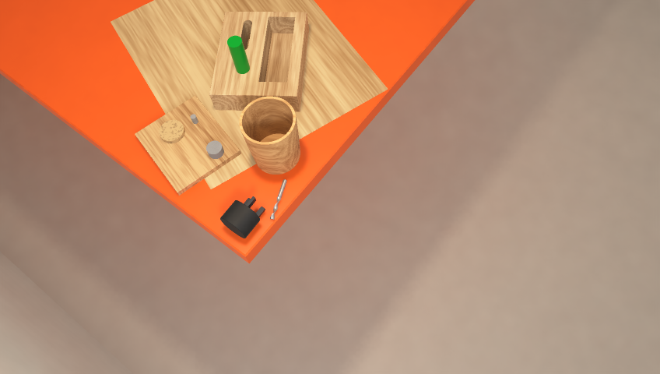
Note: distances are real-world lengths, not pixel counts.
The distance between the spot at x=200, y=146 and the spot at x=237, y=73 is 116 mm.
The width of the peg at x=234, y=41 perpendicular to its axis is 20 mm.
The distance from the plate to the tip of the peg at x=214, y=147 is 13 mm.
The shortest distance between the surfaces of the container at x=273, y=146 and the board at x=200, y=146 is 18 mm.
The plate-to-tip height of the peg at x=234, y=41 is 58 mm.
